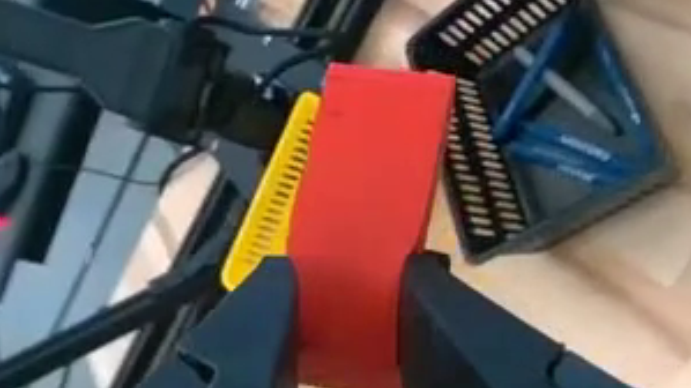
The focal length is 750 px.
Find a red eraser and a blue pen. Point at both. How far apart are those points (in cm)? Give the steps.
Red eraser: at (363, 202), depth ≈ 10.9 cm
Blue pen: at (528, 86), depth ≈ 43.3 cm
Difference in the image plane ≈ 13.9 cm
Depth difference = 43.3 - 10.9 = 32.4 cm
Straight-line distance = √(difference in the image plane² + depth difference²) = √(13.9² + 32.4²) = 35.3 cm
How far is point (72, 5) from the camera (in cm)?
94.1
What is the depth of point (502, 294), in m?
0.426
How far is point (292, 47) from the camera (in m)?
0.624
